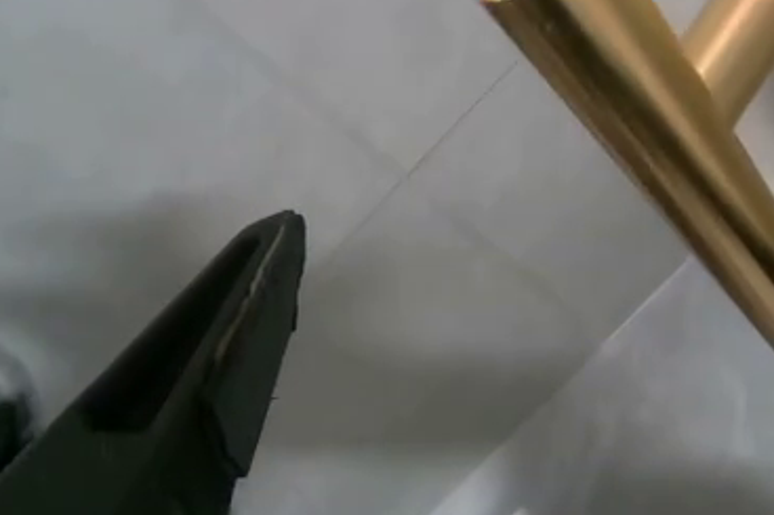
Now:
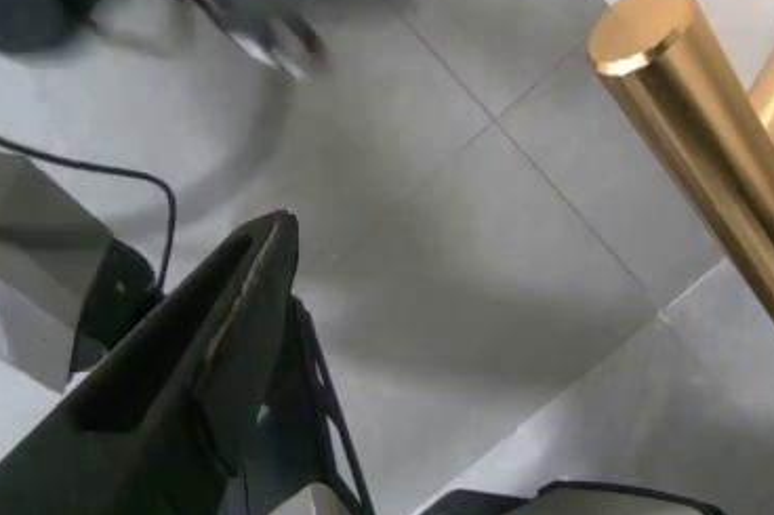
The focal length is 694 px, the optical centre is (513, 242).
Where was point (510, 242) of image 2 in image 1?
[437, 297]
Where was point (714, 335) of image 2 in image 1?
[656, 368]
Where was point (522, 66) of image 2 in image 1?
[428, 122]
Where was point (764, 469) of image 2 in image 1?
[713, 507]
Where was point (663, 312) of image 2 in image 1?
[605, 343]
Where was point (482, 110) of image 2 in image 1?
[391, 169]
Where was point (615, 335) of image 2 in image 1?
[557, 375]
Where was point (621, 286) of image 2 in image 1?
[558, 328]
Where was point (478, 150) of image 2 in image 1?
[392, 209]
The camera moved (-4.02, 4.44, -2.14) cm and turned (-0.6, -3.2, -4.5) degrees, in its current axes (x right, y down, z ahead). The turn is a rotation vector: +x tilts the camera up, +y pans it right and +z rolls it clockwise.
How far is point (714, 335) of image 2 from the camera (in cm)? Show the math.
Same point in image 1: (656, 368)
Lens distortion: small
Without the rotation = (656, 368) rotated by (0.6, 3.2, 4.5) degrees = (686, 375)
Parallax in y = 375 - 335 = 40 px
Pixels from centre = 375 - 242 = 133 px
Depth = (focal length * move down - pixels from centre * move ahead) / parallax = (694 * 4.44 - 133 * (-2.14)) / 40 = (3081.36 - (-284.62)) / 40 = 3365.98 / 40 = 84.1 cm
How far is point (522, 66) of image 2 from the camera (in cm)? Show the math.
Same point in image 1: (428, 122)
Lens distortion: small
Without the rotation = (428, 122) rotated by (0.6, 3.2, 4.5) degrees = (477, 110)
Parallax in x = 477 - 522 = -45 px
Pixels from centre = 477 - 513 = -36 px
Depth = (focal length * move right - pixels from centre * move ahead) / parallax = (694 * (-4.02) - (-36) * (-2.14)) / (-45) = (-2789.88 - 77.04) / (-45) = -2866.92 / (-45) = 63.7 cm
